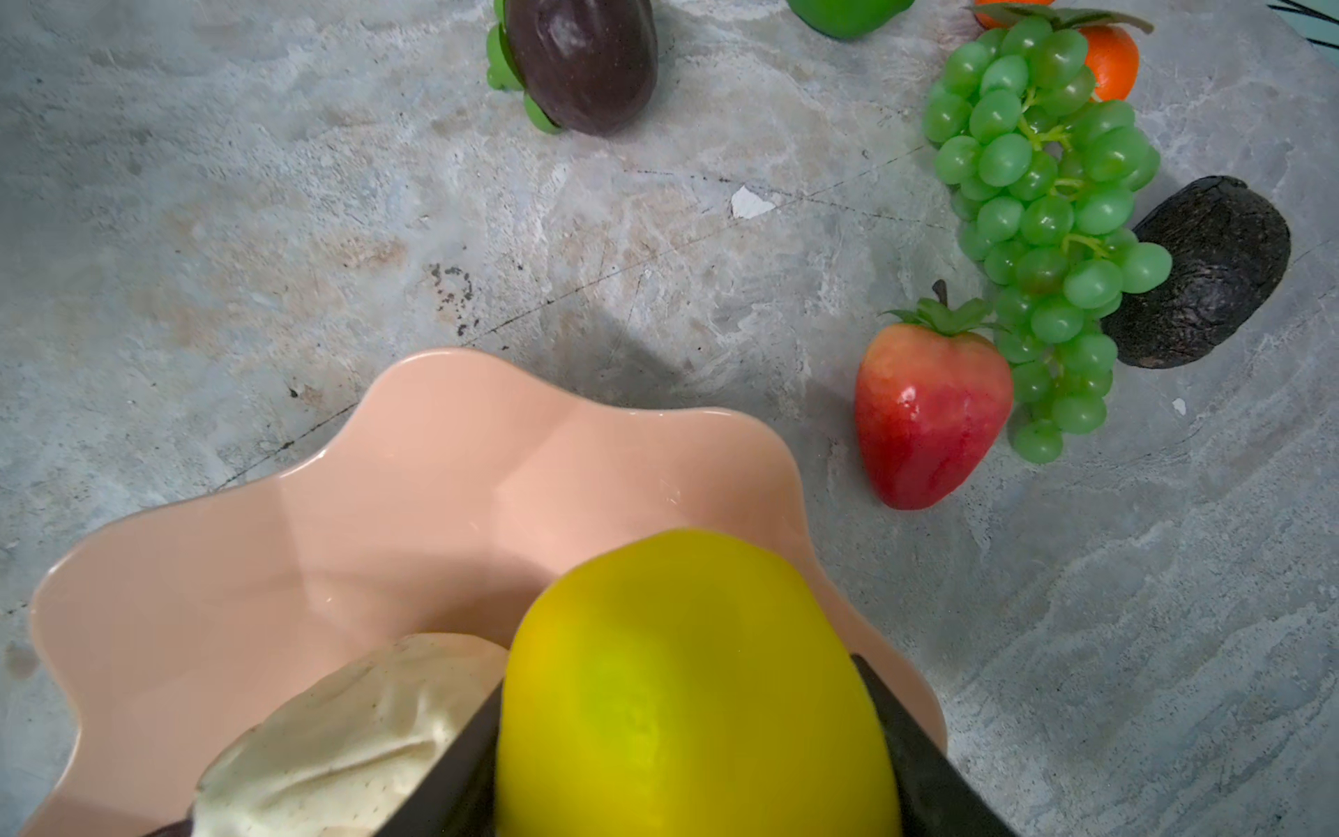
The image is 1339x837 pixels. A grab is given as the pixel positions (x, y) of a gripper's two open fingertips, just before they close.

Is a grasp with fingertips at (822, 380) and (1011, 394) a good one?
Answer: Yes

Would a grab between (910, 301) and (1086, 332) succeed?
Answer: No

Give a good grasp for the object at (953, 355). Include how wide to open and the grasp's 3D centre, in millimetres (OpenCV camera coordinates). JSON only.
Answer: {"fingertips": [[849, 329], [976, 492]], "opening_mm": 86, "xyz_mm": [97, -1, 204]}

